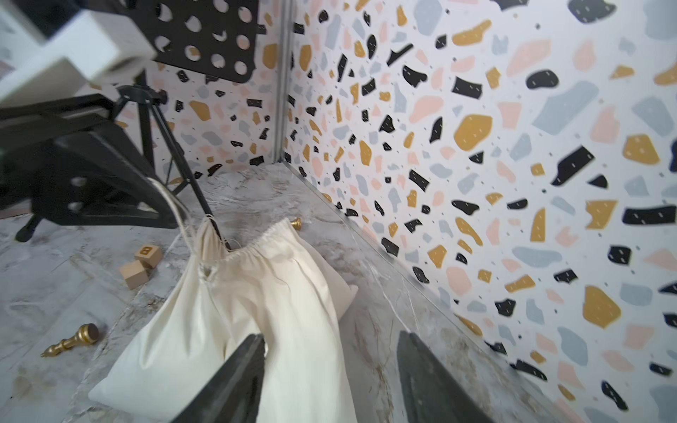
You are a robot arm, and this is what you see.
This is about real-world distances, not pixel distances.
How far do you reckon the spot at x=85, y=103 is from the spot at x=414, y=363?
25.7 cm
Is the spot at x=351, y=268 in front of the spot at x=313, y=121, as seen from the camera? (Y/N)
Y
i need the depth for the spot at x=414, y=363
8.2 cm
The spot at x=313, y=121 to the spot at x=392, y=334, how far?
57.6 cm
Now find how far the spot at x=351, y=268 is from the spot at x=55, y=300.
52.0 cm
